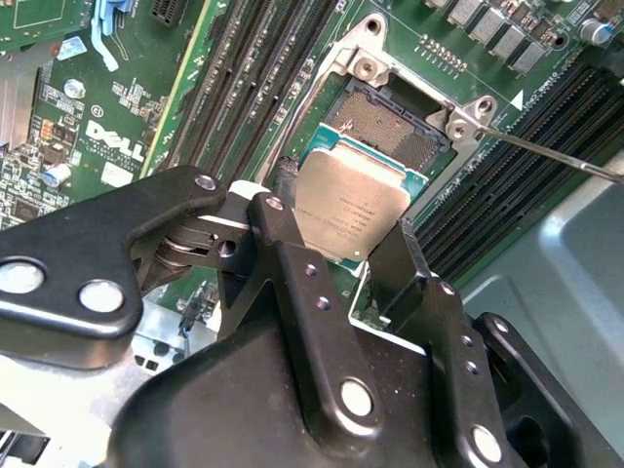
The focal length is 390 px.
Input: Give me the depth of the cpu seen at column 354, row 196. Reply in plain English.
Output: Somewhere near 5.6 in.
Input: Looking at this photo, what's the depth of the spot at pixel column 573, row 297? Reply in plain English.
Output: Roughly 6.2 in from the viewpoint.
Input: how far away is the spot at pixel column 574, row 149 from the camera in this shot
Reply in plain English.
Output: Maybe 6.4 in.
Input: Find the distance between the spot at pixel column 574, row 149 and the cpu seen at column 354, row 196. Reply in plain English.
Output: It comes to 4.0 in.
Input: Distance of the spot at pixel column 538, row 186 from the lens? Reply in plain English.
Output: Looks like 6.8 in.
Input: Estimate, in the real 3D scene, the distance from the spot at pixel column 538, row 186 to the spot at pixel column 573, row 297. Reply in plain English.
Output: They're about 2.0 in apart.
